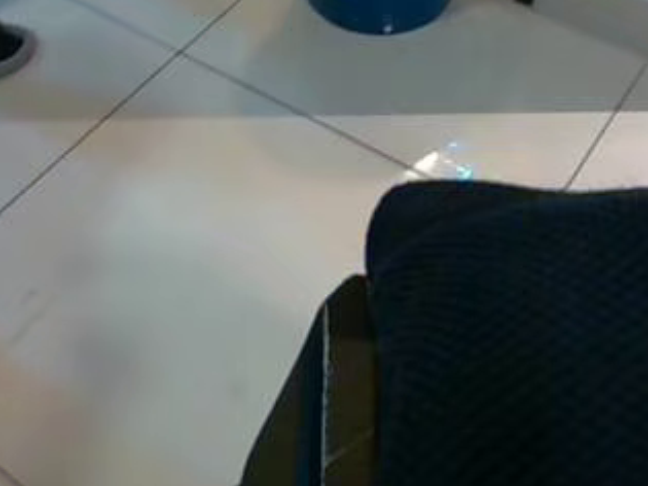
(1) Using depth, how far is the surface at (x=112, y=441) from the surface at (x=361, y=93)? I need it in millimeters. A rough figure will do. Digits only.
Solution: 548
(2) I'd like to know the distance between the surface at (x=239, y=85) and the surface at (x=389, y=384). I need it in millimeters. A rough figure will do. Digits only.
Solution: 1103
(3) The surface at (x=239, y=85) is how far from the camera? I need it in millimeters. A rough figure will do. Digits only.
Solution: 1145
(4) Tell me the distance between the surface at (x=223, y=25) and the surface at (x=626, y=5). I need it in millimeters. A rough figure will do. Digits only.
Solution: 568
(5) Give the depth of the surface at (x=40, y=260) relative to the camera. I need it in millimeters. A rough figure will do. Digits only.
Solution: 1008
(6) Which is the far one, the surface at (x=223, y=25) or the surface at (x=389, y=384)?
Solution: surface at (x=223, y=25)
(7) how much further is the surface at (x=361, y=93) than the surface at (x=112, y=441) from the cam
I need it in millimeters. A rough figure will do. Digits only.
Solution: 244
